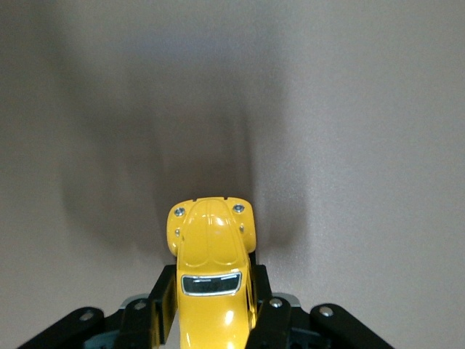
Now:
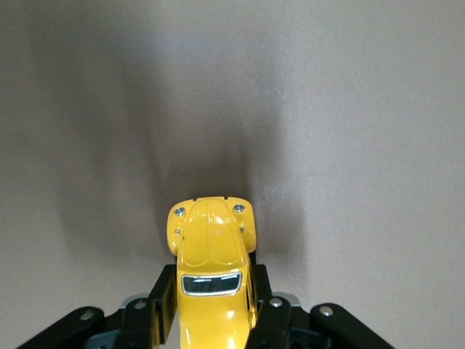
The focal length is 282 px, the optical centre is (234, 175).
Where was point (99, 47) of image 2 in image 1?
out of view
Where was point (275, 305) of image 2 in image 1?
on the gripper
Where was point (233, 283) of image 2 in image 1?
moved
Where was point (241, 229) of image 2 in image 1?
moved
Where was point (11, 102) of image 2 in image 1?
out of view
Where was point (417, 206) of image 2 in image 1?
out of view
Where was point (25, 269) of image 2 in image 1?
out of view
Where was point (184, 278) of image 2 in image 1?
moved
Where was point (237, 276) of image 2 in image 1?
moved
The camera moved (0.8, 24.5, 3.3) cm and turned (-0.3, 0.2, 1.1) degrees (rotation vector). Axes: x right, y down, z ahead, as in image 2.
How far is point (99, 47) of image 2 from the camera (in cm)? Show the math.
Same point in image 1: out of view, so can't triangulate
Depth by eye ≈ 15.0 cm
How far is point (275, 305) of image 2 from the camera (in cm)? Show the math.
Same point in image 1: it moves with the camera, so can't triangulate
Depth by eye ≈ 11.4 cm
